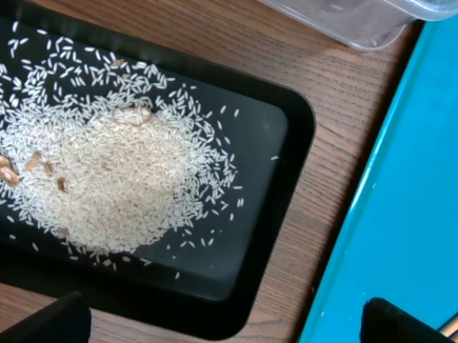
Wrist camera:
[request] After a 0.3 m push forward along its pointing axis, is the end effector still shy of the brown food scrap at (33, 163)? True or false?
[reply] False
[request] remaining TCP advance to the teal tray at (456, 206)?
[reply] Approx. 0.166 m
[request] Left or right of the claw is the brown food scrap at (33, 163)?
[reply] Left
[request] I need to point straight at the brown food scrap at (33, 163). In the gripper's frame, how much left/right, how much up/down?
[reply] 0.147 m to the left, 0.023 m down
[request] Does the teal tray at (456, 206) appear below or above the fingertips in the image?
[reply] Above
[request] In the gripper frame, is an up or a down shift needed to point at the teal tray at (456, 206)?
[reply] Down
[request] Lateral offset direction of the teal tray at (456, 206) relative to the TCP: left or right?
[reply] Right
